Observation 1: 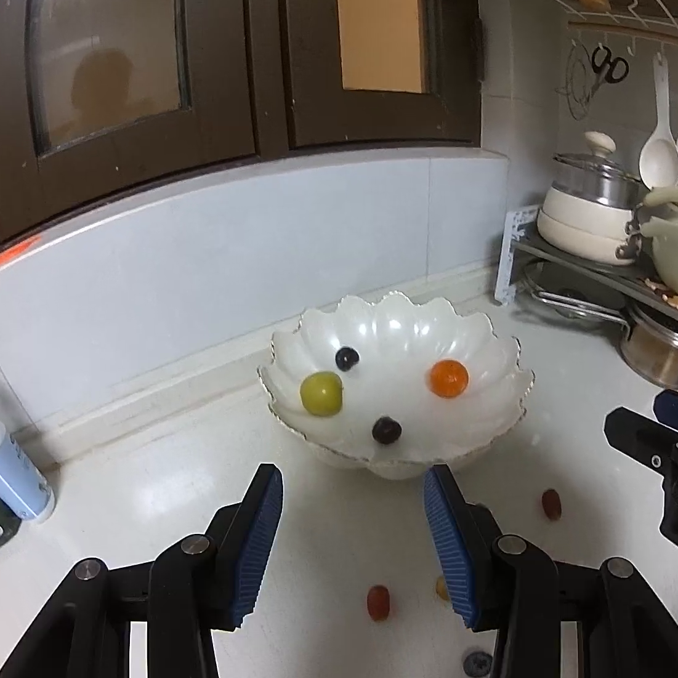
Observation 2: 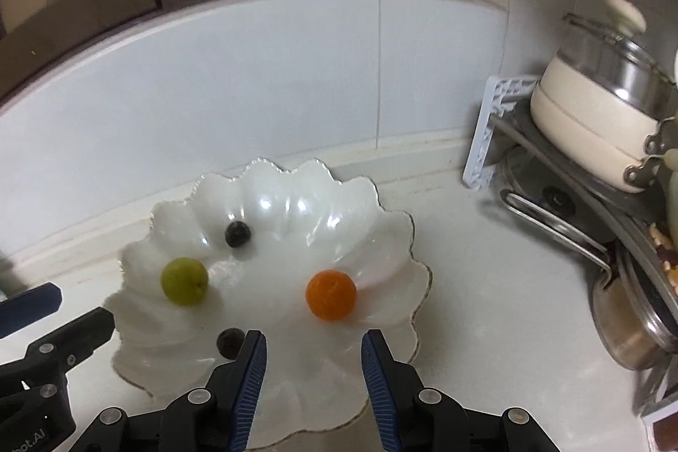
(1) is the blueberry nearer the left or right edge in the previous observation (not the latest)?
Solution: right
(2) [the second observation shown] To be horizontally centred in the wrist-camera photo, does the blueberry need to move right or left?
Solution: right
